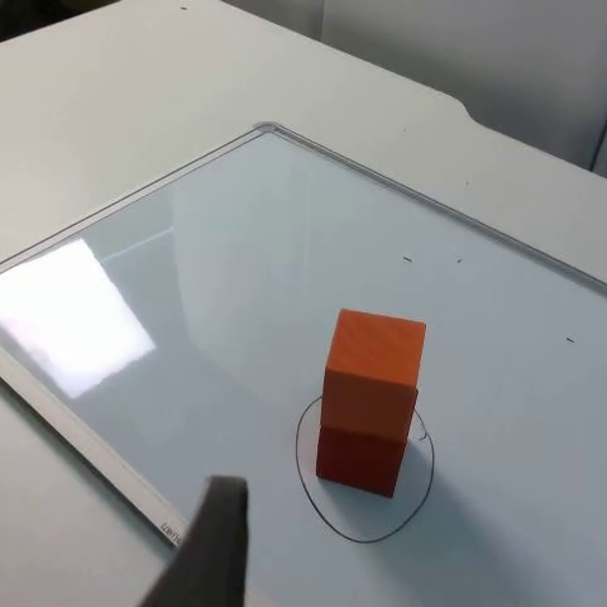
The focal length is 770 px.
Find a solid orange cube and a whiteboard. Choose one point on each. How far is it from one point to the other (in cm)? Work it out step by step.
Solid orange cube: pixel (374, 357), depth ~ 41.8 cm
Whiteboard: pixel (163, 329), depth ~ 58.2 cm
Gap in the image plane ~ 12.8 cm
Depth gap = 58.2 - 41.8 = 16.4 cm
Straight-line distance = sqrt(gap in the image plane**2 + depth gap**2) = sqrt(12.8**2 + 16.4**2) = 20.8 cm
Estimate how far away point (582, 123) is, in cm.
79.9
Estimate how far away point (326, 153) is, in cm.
76.4
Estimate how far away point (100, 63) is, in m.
0.92
